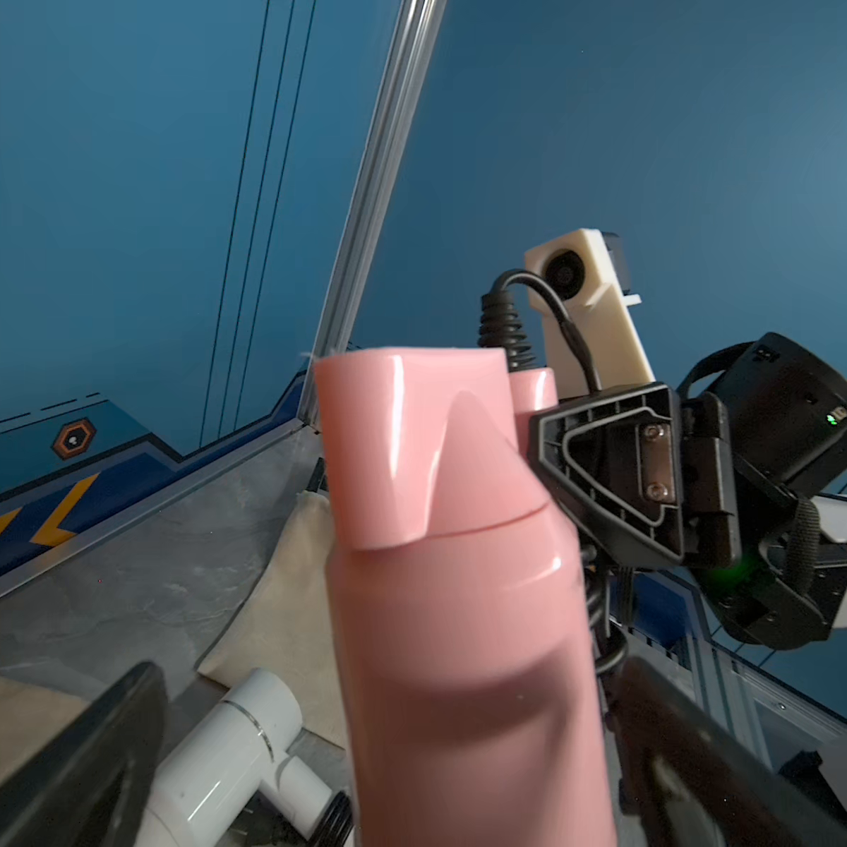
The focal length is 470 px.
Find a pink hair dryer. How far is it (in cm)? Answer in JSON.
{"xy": [457, 601], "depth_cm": 9.4}
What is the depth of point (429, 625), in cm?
9.4
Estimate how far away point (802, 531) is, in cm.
24.1
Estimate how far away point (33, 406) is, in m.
0.445
